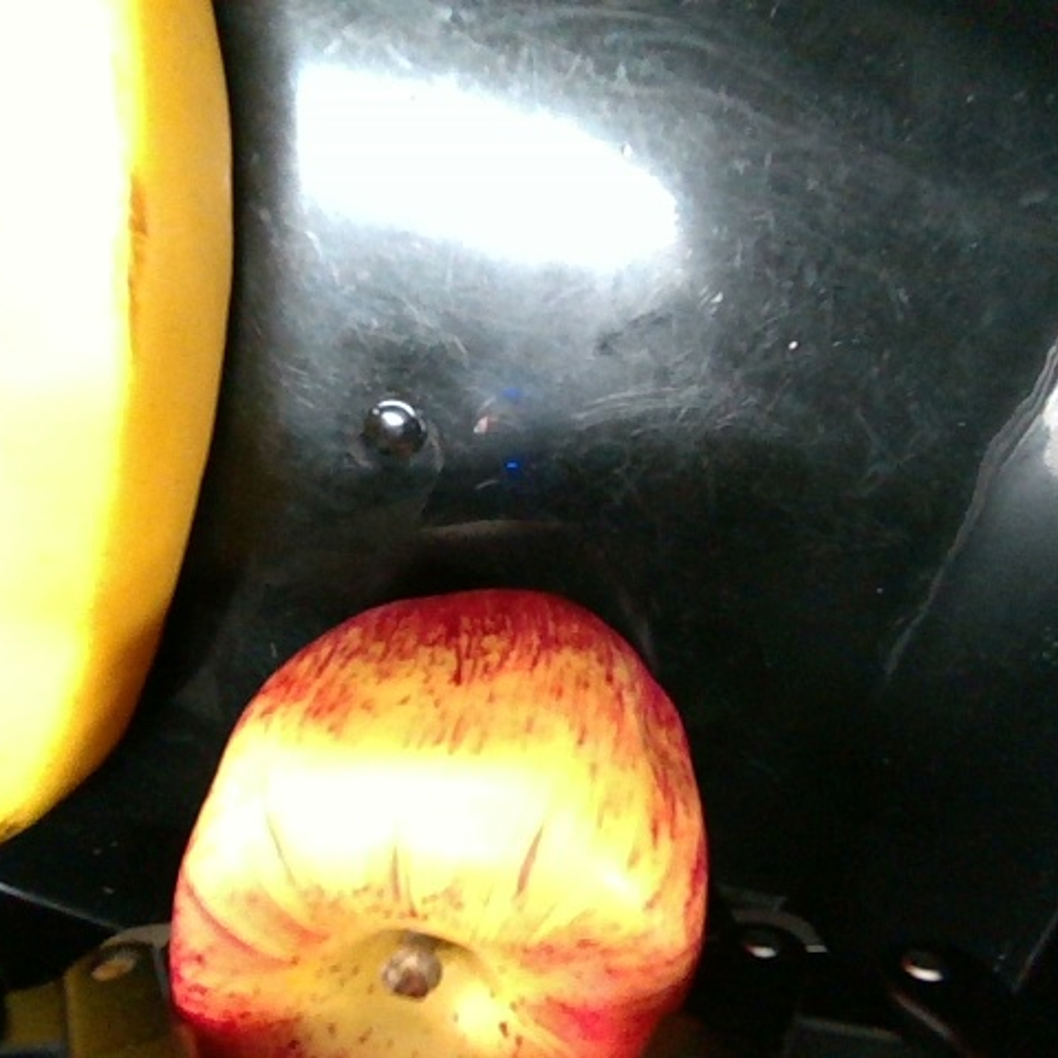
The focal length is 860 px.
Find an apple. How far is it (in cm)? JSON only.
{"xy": [441, 860], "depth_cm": 8.7}
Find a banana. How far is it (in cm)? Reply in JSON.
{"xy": [60, 126], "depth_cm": 9.8}
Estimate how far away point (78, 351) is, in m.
0.105
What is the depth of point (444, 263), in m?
0.138
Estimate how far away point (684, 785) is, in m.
0.104
